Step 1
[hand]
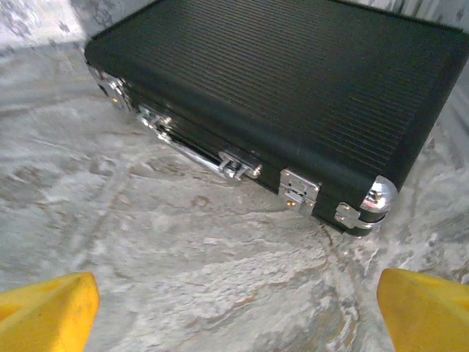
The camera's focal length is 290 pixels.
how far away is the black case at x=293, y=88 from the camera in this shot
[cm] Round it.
21 centimetres
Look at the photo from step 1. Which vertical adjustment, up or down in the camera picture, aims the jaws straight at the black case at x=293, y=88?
up
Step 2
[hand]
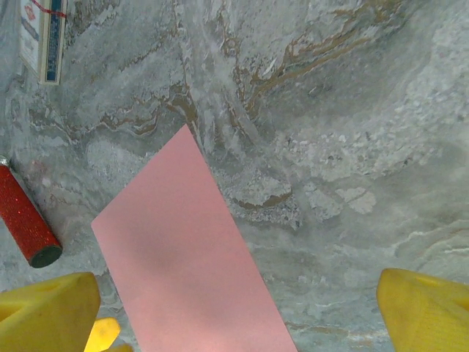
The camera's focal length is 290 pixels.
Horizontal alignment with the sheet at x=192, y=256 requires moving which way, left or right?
left
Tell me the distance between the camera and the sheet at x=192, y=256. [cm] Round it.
21 centimetres
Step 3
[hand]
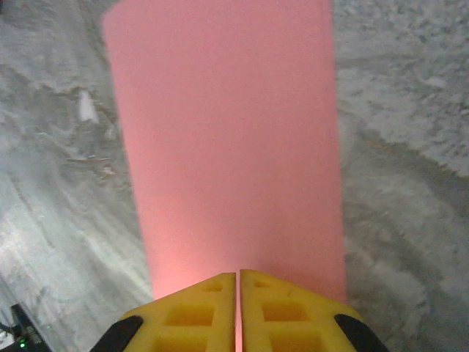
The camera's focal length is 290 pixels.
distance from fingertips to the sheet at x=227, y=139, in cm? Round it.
5 centimetres
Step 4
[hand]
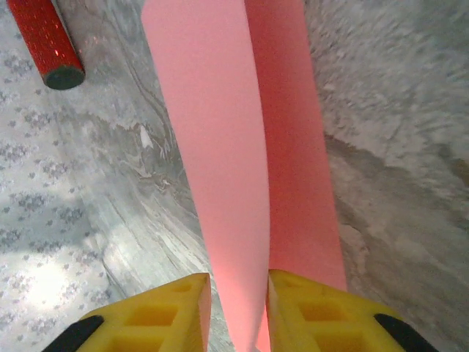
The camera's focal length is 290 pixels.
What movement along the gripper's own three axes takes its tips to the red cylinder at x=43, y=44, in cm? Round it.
left by 18 centimetres, up by 7 centimetres, forward by 23 centimetres
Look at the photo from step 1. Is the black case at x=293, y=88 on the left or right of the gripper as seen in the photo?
right
